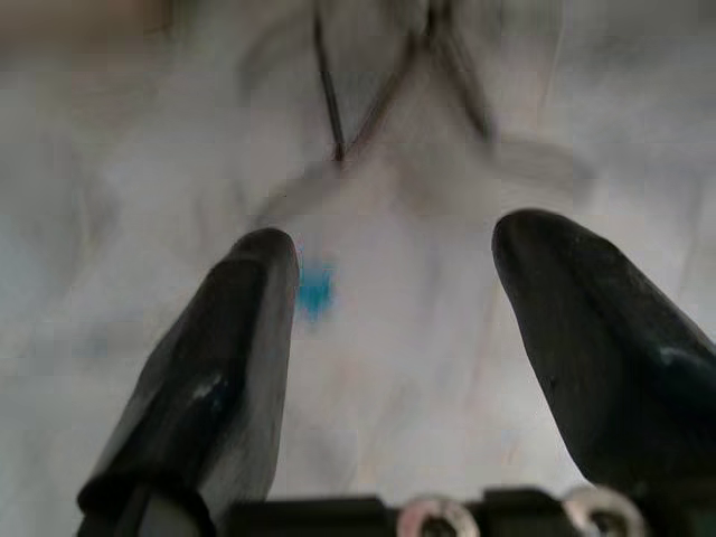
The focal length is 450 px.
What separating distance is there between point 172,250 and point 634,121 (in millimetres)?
919

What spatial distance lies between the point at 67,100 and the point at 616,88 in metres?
1.082

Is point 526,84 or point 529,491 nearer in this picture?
point 529,491

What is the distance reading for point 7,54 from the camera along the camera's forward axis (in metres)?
0.863

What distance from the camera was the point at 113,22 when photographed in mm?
837

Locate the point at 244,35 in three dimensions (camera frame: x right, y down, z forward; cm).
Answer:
(-22.4, -45.6, 88.1)

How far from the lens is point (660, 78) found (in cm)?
86.3

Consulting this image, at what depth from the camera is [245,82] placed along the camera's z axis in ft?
2.909

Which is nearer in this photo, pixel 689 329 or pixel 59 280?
pixel 689 329

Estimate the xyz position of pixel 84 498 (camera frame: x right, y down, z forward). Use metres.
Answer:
(-0.039, 0.033, 0.064)

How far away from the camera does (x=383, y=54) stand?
86.2 cm

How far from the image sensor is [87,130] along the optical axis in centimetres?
88.9

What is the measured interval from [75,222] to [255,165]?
0.365m

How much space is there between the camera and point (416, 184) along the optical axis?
854 mm

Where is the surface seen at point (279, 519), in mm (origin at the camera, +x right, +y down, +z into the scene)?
(-12, 37, 66)

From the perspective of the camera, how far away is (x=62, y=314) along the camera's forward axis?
33.42 inches

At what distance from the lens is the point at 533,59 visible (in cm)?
87.2

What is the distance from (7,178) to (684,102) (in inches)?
51.82

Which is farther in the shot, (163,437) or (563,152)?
(563,152)
